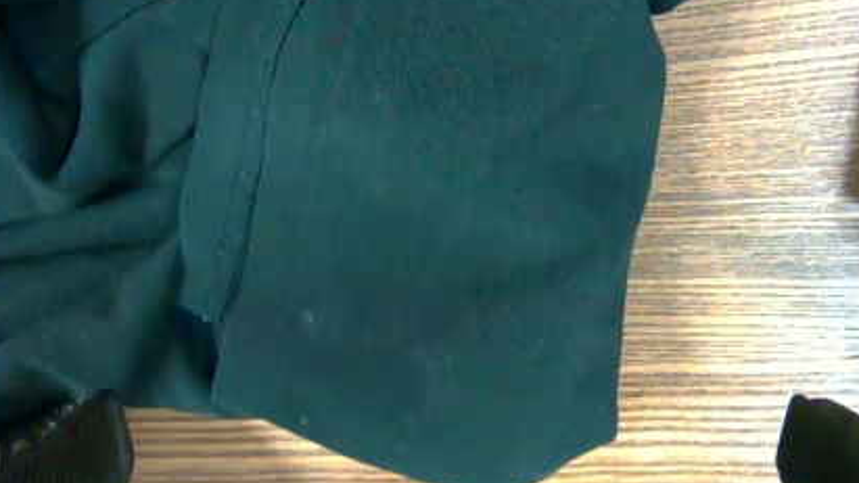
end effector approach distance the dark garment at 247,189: 105 millimeters
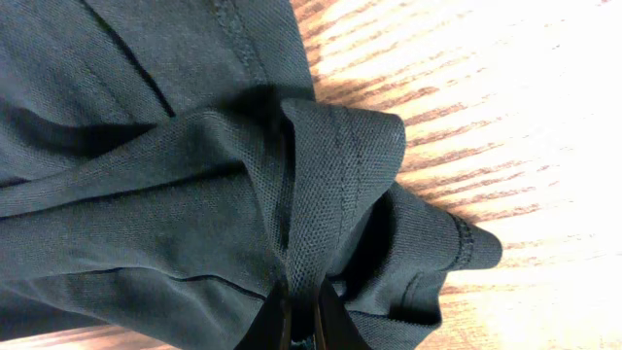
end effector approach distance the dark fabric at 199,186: 30 millimeters
